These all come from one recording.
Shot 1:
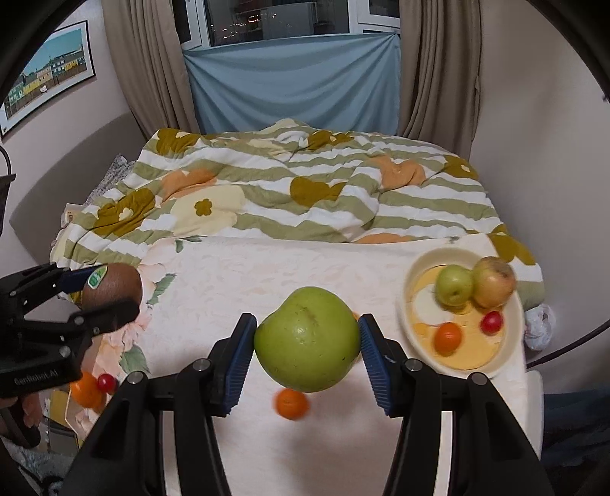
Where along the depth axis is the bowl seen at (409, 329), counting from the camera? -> 23.3 centimeters from the camera.
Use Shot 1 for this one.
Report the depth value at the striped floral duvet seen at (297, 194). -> Maybe 71.5 centimeters.
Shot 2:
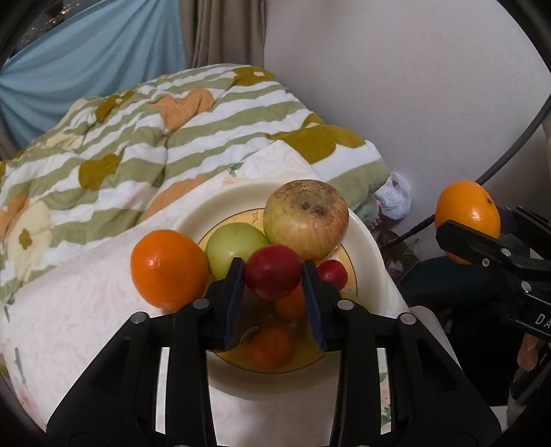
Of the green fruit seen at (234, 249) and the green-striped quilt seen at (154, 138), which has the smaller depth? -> The green fruit, by the look of it.
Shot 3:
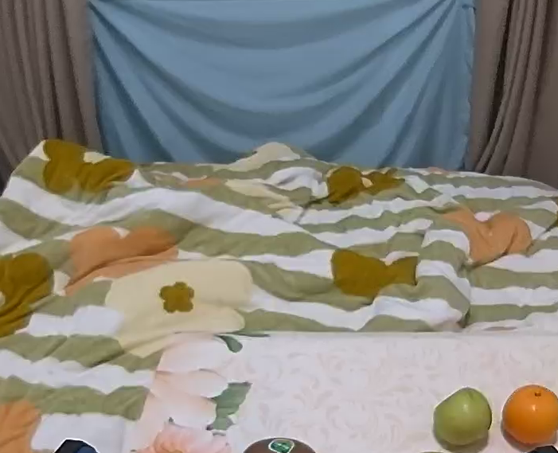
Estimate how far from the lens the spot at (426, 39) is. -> 155.1 centimeters.
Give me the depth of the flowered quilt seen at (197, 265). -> About 95.6 centimeters.
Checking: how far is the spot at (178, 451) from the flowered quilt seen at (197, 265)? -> Close to 56.8 centimeters.
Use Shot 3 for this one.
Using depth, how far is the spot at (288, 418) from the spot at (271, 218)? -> Best guess: 71.7 centimeters.
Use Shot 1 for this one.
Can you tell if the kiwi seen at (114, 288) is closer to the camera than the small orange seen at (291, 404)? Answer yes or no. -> yes
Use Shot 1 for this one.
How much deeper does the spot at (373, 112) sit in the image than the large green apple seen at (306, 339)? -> Depth difference is 112.0 centimeters.
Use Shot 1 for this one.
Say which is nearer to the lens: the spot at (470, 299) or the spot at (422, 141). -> Closer: the spot at (470, 299)
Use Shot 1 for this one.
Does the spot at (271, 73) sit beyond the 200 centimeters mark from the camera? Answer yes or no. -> no
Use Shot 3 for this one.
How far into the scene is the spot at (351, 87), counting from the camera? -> It's roughly 164.9 centimeters from the lens.
